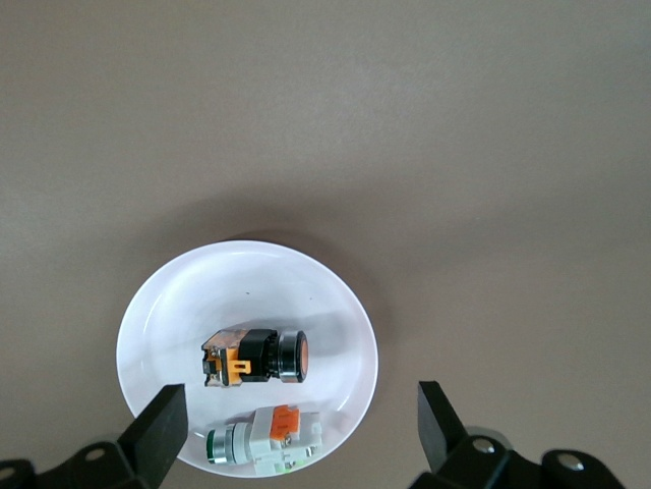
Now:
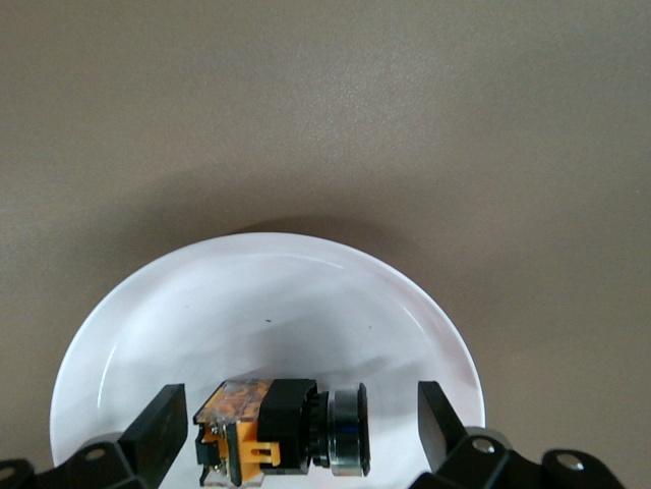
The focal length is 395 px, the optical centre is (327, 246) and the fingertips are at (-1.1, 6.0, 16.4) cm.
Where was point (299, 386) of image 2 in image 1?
[264, 332]
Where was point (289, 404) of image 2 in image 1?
[257, 340]
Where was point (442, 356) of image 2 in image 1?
[354, 318]
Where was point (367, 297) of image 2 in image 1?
[308, 280]
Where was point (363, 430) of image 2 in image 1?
[299, 357]
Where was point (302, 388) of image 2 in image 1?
[266, 333]
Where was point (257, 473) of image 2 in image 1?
[238, 378]
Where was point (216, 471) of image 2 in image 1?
[214, 377]
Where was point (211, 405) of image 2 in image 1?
[211, 341]
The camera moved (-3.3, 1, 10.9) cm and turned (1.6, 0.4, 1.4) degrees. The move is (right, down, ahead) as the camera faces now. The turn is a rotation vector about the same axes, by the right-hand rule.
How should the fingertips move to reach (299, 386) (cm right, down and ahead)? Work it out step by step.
Same point in image 1: (264, 332)
Lens distortion: small
Corrected for the turn = (264, 332) rotated by (-1.6, -0.4, -1.4) degrees = (263, 345)
Disparity in y = 345 - 386 = -41 px
Pixels from centre = 345 - 246 = 99 px
Depth = (focal length * move down - pixels from centre * move ahead) / disparity = (395 * 1 - 99 * 10.9) / (-41) = (395 - 1079.1) / (-41) = -684.1 / (-41) = 16.7 cm
Right of the camera = (x - centre x) * depth / focal length = (299 - 327) * 16.7 / 395 = -1.2 cm
Down from the camera = (y - centre y) * depth / focal length = (386 - 246) * 16.7 / 395 = 5.9 cm
From the fingertips = (right, down, depth) - fingertips = (-1.2, 5.9, 16.7) - (-1.1, 6.0, 16.4) = (-0.1, -0.1, 0.3) cm
Would closing now pinch that exact spot? yes
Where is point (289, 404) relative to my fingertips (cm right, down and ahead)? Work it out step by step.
Same point in image 1: (257, 340)
Lens distortion: small
Corrected for the turn = (257, 340) rotated by (-1.6, -0.4, -1.4) degrees = (256, 354)
Disparity in y = 354 - 404 = -50 px
Pixels from centre = 354 - 246 = 108 px
Depth = (focal length * move down - pixels from centre * move ahead) / disparity = (395 * 1 - 108 * 10.9) / (-50) = (395 - 1177.2) / (-50) = -782.2 / (-50) = 15.6 cm
Right of the camera = (x - centre x) * depth / focal length = (289 - 327) * 15.6 / 395 = -1.5 cm
Down from the camera = (y - centre y) * depth / focal length = (404 - 246) * 15.6 / 395 = 6.2 cm
From the fingertips = (right, down, depth) - fingertips = (-1.5, 6.2, 15.6) - (-1.1, 6.0, 16.4) = (-0.4, 0.2, -0.8) cm
Would closing now pinch that exact spot? yes
